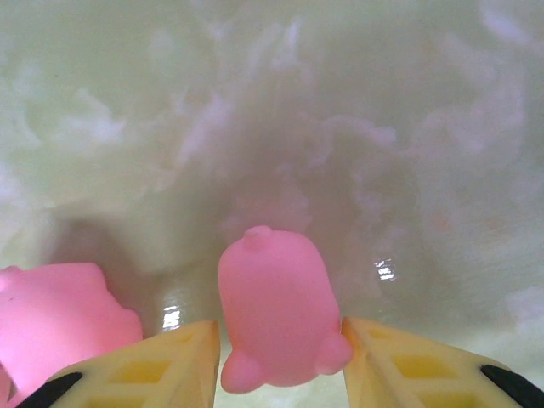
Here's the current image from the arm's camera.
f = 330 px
The spot at pixel x=528, y=294 nearer to the lens than the pink pig near x=276, y=306? (Y/N)
N
how far away is the spot at pixel x=501, y=117 from the camera in this shot
Measure in millimeters.
97 mm
Give me the depth of the spot at pixel x=207, y=65. Measure in millimeters.
94 mm
what's the real distance the pink pig near x=276, y=306 to the spot at pixel x=429, y=135
Measure in millimeters.
66 mm
How far does the spot at pixel x=263, y=376 sit from the spot at pixel x=51, y=75, in millimeters?
102 mm
Where along the depth axis is the spot at pixel x=429, y=135, counting from the camera, in millimeters?
97 mm
